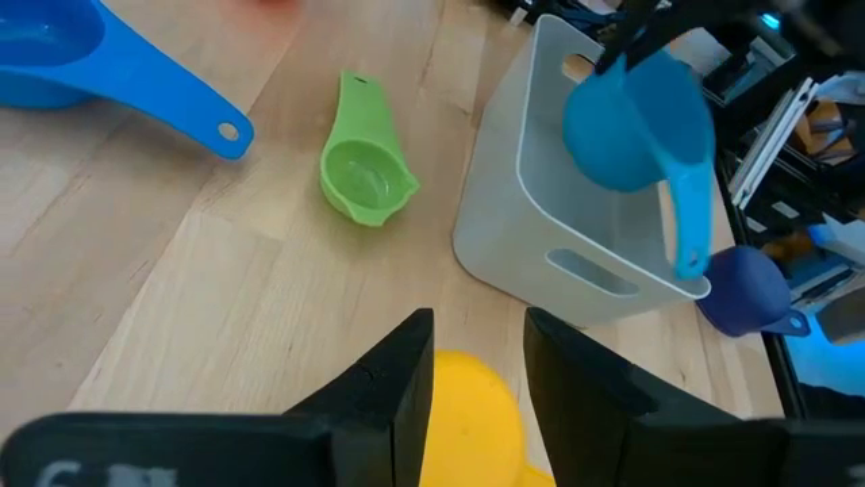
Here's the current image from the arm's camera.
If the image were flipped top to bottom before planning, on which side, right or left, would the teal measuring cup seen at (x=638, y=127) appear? right
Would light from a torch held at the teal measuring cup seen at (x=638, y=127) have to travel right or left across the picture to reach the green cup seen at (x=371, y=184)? left
